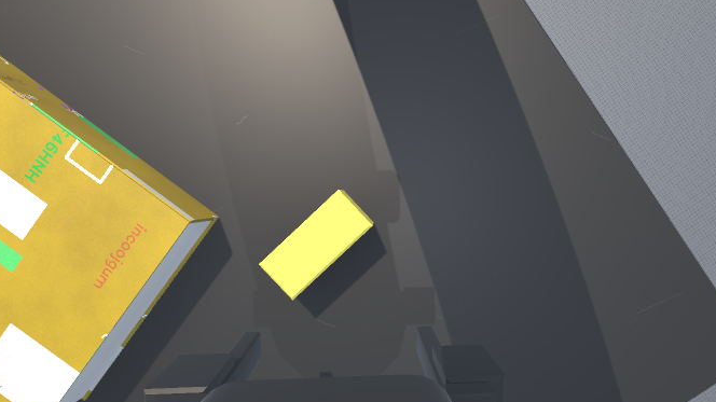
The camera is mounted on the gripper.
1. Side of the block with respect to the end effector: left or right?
left
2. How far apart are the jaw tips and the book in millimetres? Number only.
162
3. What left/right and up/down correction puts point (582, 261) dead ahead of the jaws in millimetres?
right 136, then up 19
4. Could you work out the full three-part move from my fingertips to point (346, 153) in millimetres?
right 1, then up 81, then forward 66
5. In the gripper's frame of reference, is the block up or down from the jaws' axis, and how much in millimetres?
up 34
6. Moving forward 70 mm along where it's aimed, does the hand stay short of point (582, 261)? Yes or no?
no
